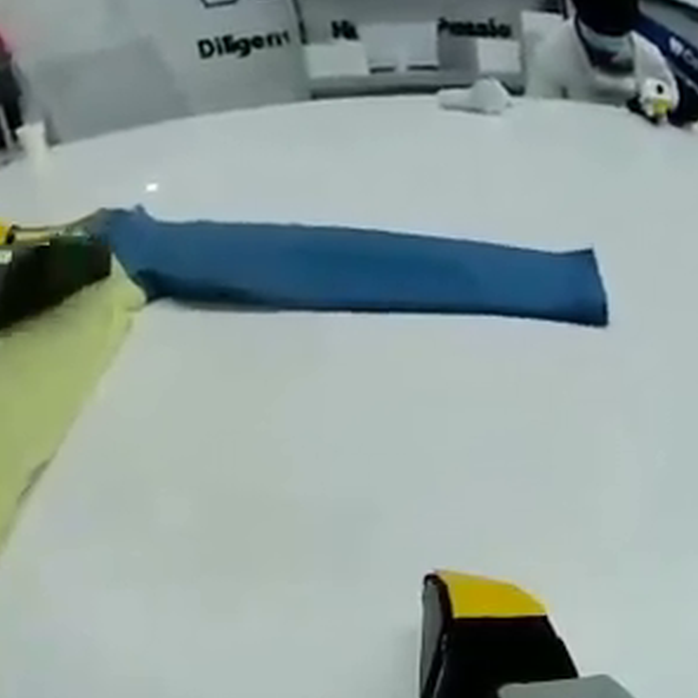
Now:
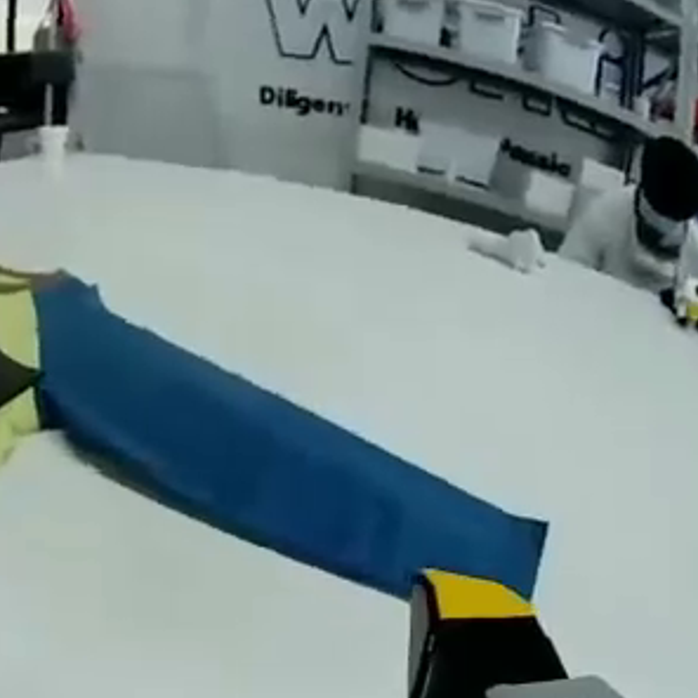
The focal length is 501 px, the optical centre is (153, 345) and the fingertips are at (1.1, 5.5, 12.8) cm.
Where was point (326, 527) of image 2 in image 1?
[416, 290]
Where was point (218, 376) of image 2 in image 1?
[279, 231]
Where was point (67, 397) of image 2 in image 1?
[165, 271]
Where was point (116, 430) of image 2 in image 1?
[215, 279]
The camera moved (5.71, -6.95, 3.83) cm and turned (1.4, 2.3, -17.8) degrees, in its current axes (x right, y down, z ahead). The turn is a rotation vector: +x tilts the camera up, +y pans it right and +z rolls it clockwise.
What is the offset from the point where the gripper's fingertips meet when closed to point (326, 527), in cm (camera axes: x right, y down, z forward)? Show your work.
Match in image 1: (416, 290)
Lens distortion: too large to triangulate
Estimated depth ~ 22.6 cm
Right of the camera ~ 8.6 cm
Down from the camera ~ 9.0 cm
From the fingertips = (right, down, depth) - fingertips = (8.6, 9.0, 22.6) - (1.1, 5.5, 12.8) = (7.5, 3.5, 9.8) cm
Is that point where the fingertips would close? no
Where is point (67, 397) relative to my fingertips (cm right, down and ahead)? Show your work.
Match in image 1: (165, 271)
Lens distortion: small
Corrected for the turn = (165, 271) rotated by (-1.4, -2.3, 17.8) degrees = (165, 287)
Parallax in y = 287 - 397 = -110 px
Pixels from centre = 287 - 345 = -58 px
Depth = (focal length * move down - pixels from centre * move ahead) / parallax = (501 * (-6.95) - (-58) * 3.83) / (-110) = (-3481.95 - (-222.14)) / (-110) = -3259.81 / (-110) = 29.6 cm
Right of the camera = (x - centre x) * depth / focal length = (67 - 153) * 29.6 / 501 = -5.1 cm
Down from the camera = (y - centre y) * depth / focal length = (397 - 345) * 29.6 / 501 = 3.1 cm
From the fingertips = (right, down, depth) - fingertips = (-5.1, 3.1, 29.6) - (1.1, 5.5, 12.8) = (-6.2, -2.4, 16.8) cm
Is that point where the fingertips would close? no
